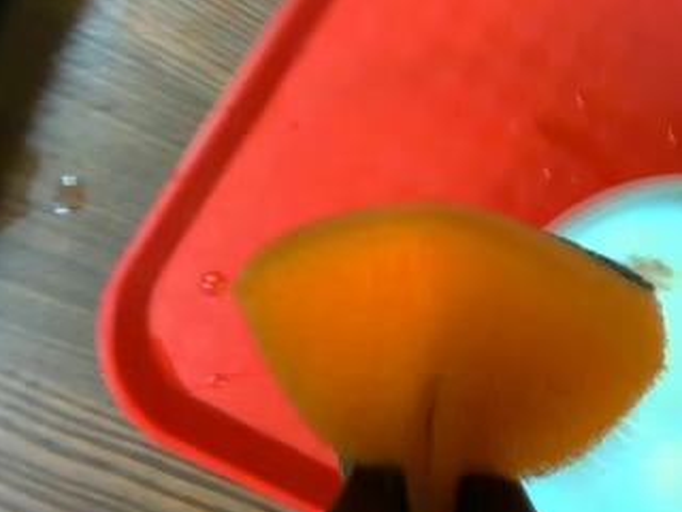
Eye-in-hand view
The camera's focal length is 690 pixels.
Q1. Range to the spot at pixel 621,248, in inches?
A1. It's 10.8 inches away.

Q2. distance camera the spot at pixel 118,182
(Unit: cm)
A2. It's roughly 25.7 centimetres from the lens.

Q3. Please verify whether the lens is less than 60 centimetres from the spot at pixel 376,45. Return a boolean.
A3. True

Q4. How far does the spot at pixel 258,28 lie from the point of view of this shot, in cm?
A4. The camera is 25.4 centimetres from the spot at pixel 258,28.

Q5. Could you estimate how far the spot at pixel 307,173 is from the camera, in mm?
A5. 261 millimetres from the camera.

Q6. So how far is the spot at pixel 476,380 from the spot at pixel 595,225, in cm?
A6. Straight line: 20.9 centimetres.

